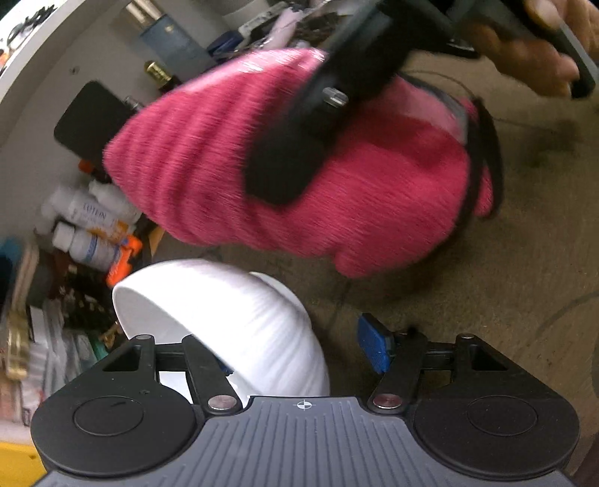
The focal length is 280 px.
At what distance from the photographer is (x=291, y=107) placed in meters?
0.074

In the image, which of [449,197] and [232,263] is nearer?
[449,197]

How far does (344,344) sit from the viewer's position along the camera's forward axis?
16.3cm

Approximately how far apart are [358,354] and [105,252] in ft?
1.046

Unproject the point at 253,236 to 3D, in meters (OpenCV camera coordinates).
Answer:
(-0.019, -0.007, 0.099)

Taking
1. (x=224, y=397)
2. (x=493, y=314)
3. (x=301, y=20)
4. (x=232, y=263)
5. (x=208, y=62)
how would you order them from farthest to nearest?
(x=208, y=62) > (x=301, y=20) > (x=232, y=263) > (x=493, y=314) > (x=224, y=397)

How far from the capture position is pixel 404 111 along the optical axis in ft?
0.242

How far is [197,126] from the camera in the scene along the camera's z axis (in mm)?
78

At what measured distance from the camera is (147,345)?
0.273ft

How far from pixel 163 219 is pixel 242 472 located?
0.295 ft

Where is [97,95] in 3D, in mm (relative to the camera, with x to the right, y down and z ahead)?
(-192, -147, 172)

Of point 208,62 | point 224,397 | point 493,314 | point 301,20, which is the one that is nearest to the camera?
point 224,397

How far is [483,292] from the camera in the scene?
0.448 feet

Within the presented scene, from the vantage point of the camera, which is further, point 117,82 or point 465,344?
point 117,82

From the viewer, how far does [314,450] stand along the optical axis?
44 millimetres

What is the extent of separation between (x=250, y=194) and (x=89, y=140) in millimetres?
223

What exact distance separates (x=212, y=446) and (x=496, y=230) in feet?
0.577

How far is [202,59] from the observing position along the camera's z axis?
30.7 centimetres

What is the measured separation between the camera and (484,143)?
0.081m

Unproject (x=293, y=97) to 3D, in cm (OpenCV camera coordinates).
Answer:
(-0.4, -4.7, 7.4)

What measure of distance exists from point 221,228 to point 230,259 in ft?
0.429

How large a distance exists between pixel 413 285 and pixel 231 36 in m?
0.426
